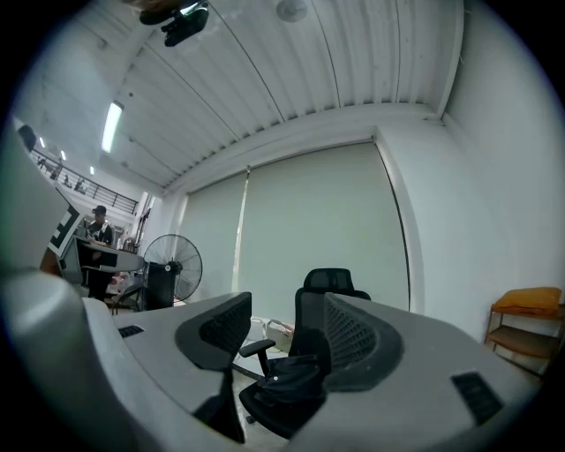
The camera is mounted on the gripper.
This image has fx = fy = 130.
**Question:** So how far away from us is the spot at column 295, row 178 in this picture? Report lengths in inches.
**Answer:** I'd estimate 65.4 inches.

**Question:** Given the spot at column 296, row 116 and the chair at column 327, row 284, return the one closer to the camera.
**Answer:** I'd say the chair at column 327, row 284.

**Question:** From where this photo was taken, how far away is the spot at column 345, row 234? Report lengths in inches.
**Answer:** It's about 48.7 inches away.

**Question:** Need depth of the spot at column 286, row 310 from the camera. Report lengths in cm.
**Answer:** Roughly 121.3 centimeters from the viewpoint.

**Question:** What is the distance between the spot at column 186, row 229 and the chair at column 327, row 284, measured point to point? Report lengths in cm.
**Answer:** About 271.5 centimeters, straight-line.

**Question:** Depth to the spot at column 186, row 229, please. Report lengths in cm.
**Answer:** It's 232.1 centimeters away.

